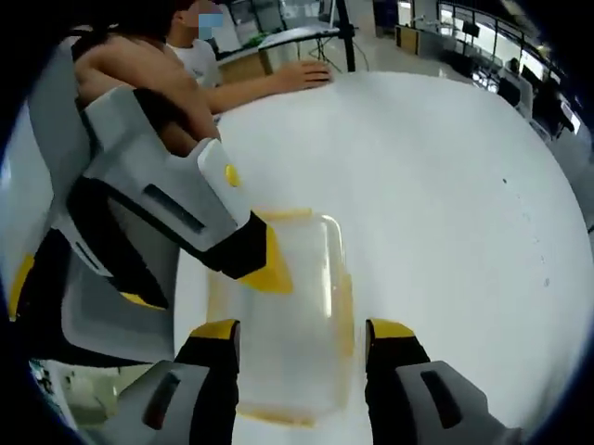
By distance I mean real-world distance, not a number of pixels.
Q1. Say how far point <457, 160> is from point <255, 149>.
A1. About 36.8 cm.

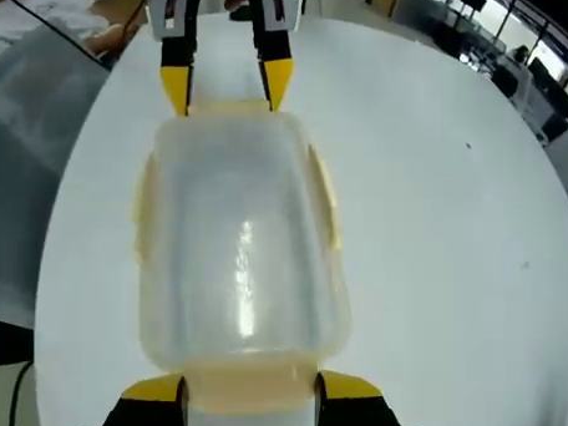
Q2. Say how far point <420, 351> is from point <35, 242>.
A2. About 40.8 cm.

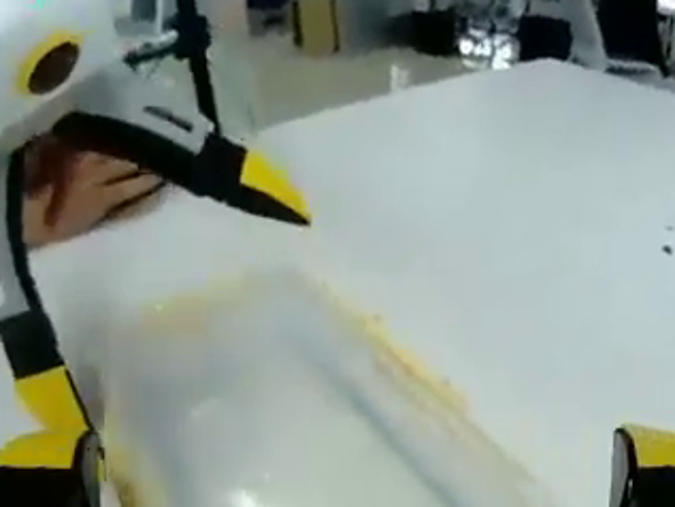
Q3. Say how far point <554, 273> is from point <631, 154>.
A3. About 28.5 cm.

